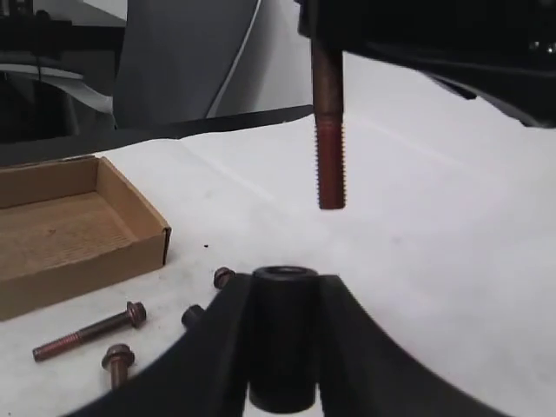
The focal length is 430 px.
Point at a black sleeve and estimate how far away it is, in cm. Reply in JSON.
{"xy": [282, 347], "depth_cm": 10.3}
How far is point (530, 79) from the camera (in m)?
0.117
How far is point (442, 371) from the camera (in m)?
0.330
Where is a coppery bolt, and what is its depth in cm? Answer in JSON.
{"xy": [329, 131], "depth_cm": 12.7}
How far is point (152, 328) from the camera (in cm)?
32.1
